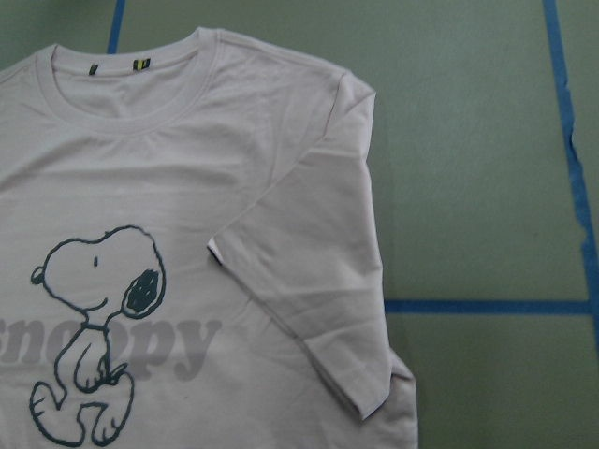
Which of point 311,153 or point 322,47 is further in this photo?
point 322,47

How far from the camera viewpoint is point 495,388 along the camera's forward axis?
287 millimetres

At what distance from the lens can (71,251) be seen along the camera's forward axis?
0.37m

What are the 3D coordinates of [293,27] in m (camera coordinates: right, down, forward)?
(-0.007, -0.181, 0.399)

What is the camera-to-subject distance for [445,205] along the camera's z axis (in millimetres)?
329

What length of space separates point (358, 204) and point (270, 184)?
0.07 metres

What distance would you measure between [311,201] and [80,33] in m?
0.31

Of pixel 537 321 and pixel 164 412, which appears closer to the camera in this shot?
pixel 537 321

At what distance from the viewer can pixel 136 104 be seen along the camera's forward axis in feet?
1.32

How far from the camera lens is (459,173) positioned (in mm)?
334

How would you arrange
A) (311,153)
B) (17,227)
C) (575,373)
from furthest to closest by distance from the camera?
(17,227)
(311,153)
(575,373)

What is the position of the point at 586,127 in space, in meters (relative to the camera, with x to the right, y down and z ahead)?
(0.217, -0.073, 0.328)

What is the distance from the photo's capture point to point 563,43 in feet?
1.15

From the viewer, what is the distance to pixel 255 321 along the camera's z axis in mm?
325

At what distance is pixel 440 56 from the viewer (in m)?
0.37

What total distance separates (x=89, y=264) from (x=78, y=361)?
7.8cm

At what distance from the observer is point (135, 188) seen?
378 mm

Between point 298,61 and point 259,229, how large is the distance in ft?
0.52

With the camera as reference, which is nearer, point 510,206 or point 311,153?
point 510,206

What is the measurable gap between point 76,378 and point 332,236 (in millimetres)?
227

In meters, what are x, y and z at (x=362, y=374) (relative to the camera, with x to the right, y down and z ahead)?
(0.043, 0.106, 0.302)

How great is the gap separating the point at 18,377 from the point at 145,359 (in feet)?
0.36

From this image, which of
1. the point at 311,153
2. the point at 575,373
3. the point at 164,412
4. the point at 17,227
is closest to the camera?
the point at 575,373
